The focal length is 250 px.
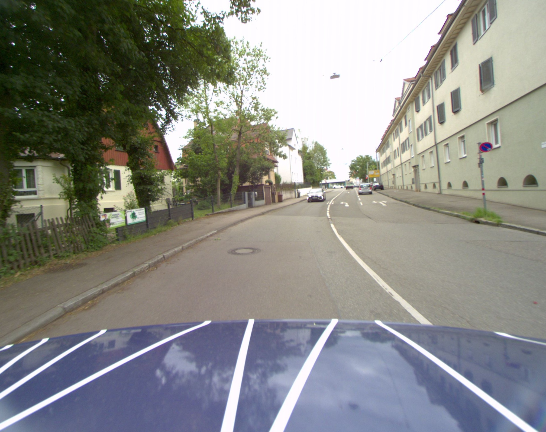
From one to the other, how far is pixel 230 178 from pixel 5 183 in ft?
59.3

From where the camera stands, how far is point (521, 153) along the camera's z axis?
11.4 meters

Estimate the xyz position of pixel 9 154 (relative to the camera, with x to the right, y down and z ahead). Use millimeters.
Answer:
(-5407, -1242, 4508)

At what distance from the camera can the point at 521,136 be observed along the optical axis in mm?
11307

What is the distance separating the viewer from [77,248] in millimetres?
5758

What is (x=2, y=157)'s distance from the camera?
14.4ft

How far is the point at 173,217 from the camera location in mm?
11003

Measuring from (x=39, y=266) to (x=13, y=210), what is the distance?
1.70m

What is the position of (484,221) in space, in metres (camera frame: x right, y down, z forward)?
(8.21, 0.14, 10.50)

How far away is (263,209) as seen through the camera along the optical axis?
749 inches

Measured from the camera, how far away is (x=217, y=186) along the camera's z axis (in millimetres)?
20525

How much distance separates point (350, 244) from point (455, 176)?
15900mm

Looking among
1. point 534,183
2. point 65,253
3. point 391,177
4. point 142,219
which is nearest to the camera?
point 65,253

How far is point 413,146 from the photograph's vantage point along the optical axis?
29.5 m

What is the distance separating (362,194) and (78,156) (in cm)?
3706

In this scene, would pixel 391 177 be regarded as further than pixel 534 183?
Yes

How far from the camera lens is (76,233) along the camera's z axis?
5896 mm

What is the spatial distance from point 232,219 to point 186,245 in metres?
6.19

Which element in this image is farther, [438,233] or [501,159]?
[501,159]

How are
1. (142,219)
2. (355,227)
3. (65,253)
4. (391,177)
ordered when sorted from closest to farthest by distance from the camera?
(65,253) < (142,219) < (355,227) < (391,177)

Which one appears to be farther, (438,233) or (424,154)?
(424,154)

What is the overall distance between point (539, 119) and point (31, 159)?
16366mm

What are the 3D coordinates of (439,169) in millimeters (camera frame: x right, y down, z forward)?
(13896, -3962, 21839)
